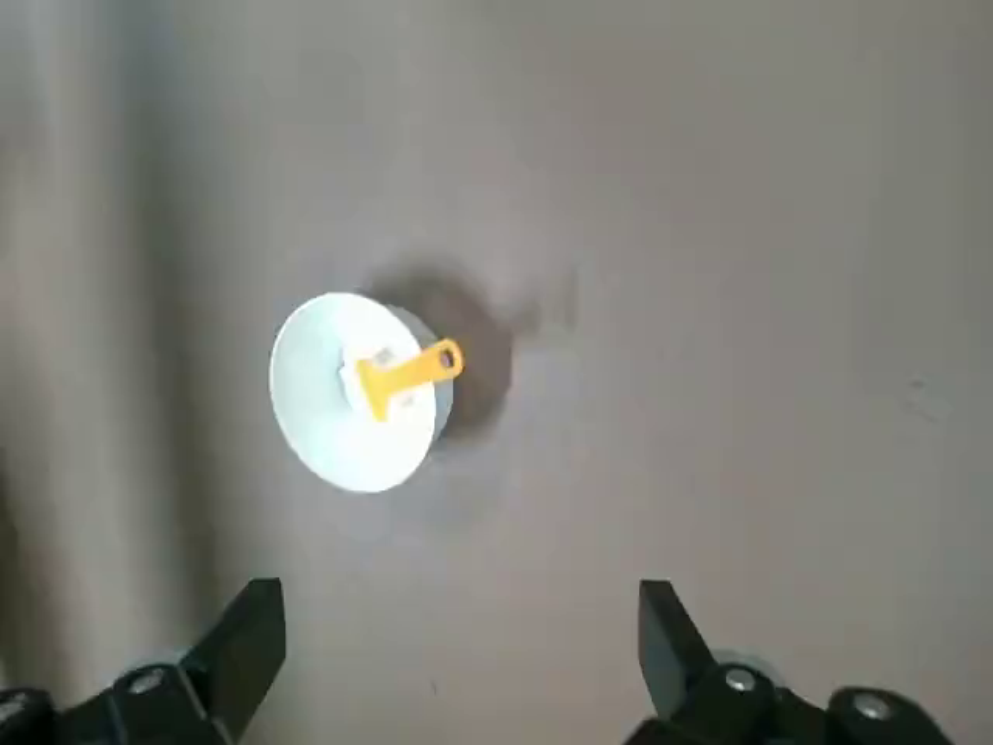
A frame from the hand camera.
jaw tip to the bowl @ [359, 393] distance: 24.9 centimeters.
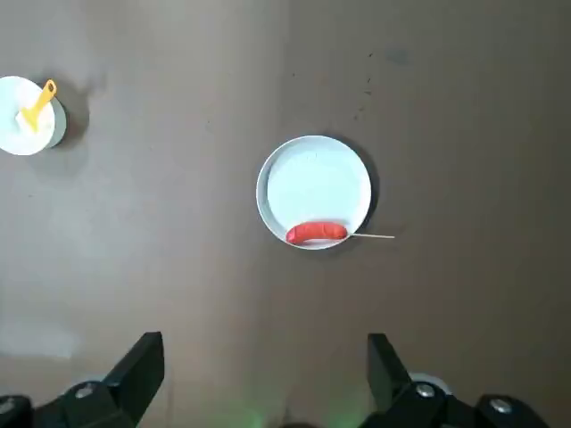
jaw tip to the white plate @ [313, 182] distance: 42.6 centimeters.
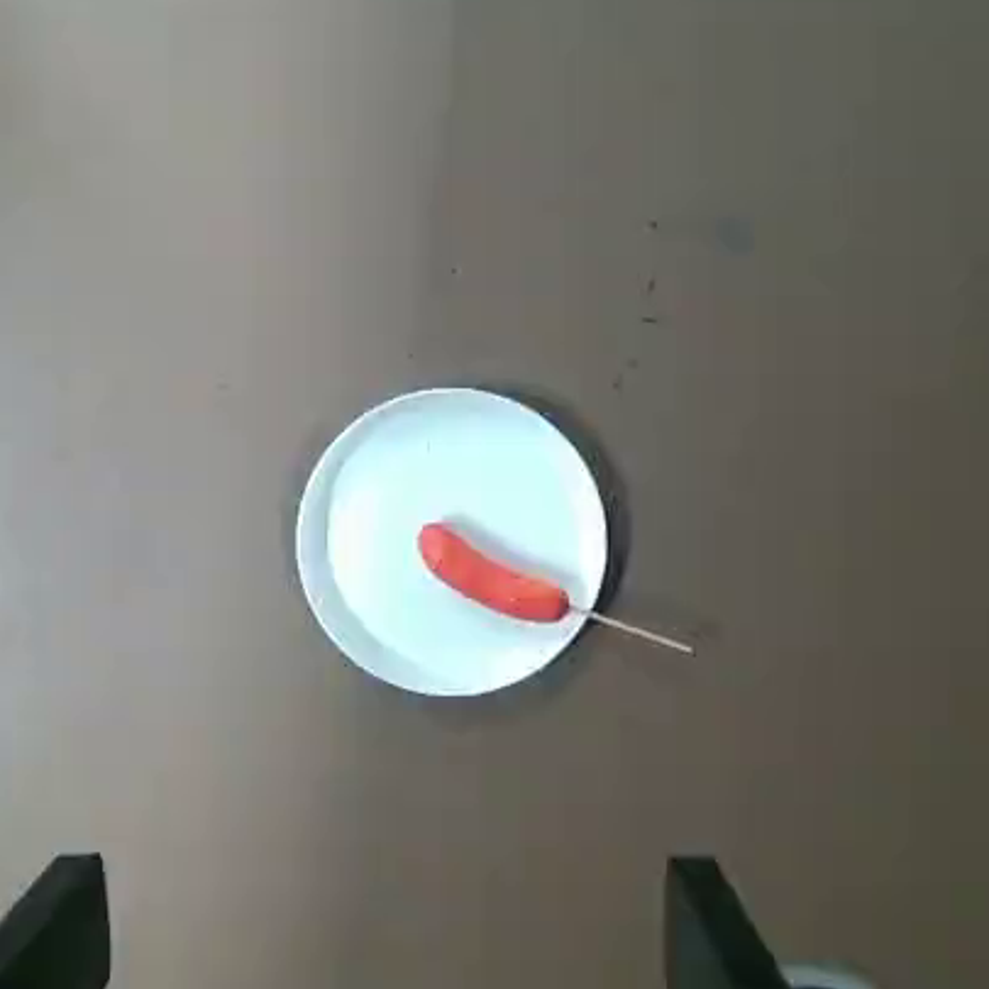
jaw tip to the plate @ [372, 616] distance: 42.8 centimeters.
